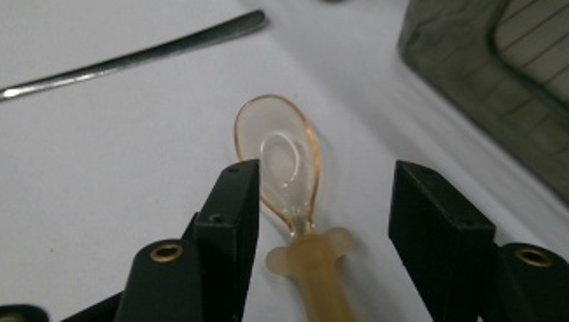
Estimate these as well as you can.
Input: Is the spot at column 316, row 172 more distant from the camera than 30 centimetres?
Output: No
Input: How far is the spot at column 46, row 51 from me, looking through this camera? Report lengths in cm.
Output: Approximately 17.7 centimetres
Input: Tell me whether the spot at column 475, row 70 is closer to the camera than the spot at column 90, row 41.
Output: Yes
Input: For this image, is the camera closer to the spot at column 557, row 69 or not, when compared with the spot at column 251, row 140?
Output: Yes
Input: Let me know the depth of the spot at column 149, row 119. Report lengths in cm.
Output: Approximately 15.4 centimetres
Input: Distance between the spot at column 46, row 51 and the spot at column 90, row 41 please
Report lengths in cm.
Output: Approximately 2.1 centimetres
